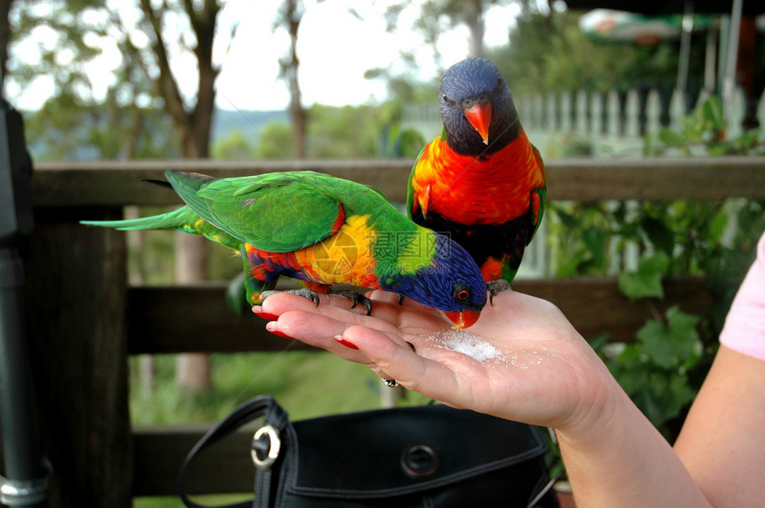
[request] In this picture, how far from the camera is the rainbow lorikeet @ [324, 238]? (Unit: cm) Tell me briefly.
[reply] The z-distance from the camera to the rainbow lorikeet @ [324, 238] is 41.8 centimeters.
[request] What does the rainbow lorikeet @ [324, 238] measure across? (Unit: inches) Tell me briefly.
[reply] The real-world width of the rainbow lorikeet @ [324, 238] is close to 2.5 inches.
